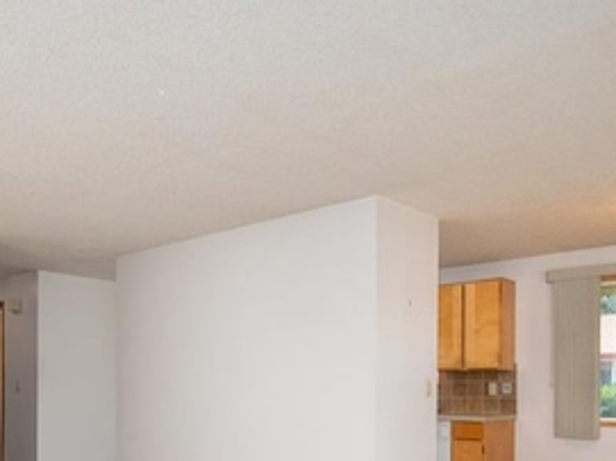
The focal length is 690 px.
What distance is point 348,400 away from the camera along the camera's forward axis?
4485 millimetres

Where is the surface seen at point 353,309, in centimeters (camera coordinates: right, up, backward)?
(29, -53, -455)

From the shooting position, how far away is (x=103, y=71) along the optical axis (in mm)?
2688

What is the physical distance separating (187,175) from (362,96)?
1406mm

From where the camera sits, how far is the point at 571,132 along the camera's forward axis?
3.48m

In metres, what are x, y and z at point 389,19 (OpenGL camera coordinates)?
(0.25, 0.66, -2.39)

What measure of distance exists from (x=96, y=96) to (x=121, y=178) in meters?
1.19

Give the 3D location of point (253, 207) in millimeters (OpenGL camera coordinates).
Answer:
(-387, 138, -4811)

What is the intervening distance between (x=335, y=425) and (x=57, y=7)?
3.20m

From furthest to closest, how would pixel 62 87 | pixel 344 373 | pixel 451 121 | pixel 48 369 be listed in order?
pixel 48 369 → pixel 344 373 → pixel 451 121 → pixel 62 87

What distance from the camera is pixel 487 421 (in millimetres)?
6061

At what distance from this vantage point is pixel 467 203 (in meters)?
4.73

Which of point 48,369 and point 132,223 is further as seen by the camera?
point 48,369

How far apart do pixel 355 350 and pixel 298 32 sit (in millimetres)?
2519

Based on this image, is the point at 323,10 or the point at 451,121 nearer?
the point at 323,10

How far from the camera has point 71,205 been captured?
4.62 m

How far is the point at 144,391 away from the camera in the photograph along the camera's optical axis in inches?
235

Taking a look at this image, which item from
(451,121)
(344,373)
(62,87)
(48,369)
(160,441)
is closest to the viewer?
(62,87)

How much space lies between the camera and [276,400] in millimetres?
4928

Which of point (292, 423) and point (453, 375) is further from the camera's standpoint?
point (453, 375)

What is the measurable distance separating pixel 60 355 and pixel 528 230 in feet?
15.6

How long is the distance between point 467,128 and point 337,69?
92 cm

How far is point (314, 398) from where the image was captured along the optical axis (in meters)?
4.69
